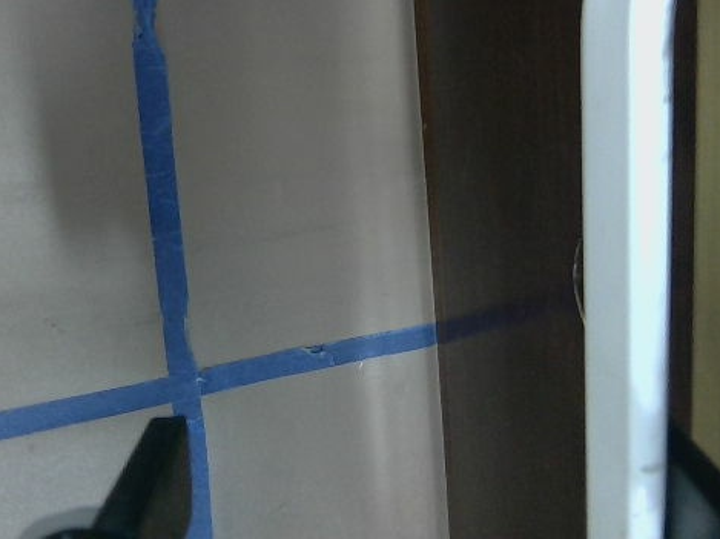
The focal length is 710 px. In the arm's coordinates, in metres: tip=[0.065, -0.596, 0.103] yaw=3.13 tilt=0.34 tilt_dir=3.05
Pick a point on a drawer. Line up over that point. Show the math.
Drawer: pixel (525, 108)
Going straight down, the gripper lands at: (282, 291)
Error right in the picture ≈ 0.053 m
Error up in the picture ≈ 0.069 m
Picture right, in the arm's axes = (cos(yaw), sin(yaw)) = (cos(3.13), sin(3.13)) = (-1.000, 0.012)
Picture up, in the arm's axes = (-sin(yaw), cos(yaw)) = (-0.012, -1.000)
Move = error right * picture right + error up * picture up = 0.053 * (-1.000, 0.012) + 0.069 * (-0.012, -1.000) = (-0.054, -0.068) m
New position = tip + move = (0.065, -0.596) + (-0.054, -0.068) = (0.011, -0.664) m
Distance to move = sqrt((-0.054)^2 + (-0.068)^2) = 0.087 m
Lined up before moving (within 0.02 m)? 0.087 >= 0.02, so no
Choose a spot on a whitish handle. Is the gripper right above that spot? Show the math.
Whitish handle: pixel (631, 217)
Going straight down, the gripper lands at: (282, 291)
Error right in the picture ≈ 0.027 m
Error up in the picture ≈ 0.053 m
Picture right, in the arm's axes = (cos(yaw), sin(yaw)) = (cos(3.13), sin(3.13)) = (-1.000, 0.012)
Picture up, in the arm's axes = (-sin(yaw), cos(yaw)) = (-0.012, -1.000)
Move = error right * picture right + error up * picture up = 0.027 * (-1.000, 0.012) + 0.053 * (-0.012, -1.000) = (-0.028, -0.053) m
New position = tip + move = (0.065, -0.596) + (-0.028, -0.053) = (0.037, -0.649) m
Distance to move = sqrt((-0.028)^2 + (-0.053)^2) = 0.060 m
Lined up (within 0.02 m)? 0.060 >= 0.02, so no
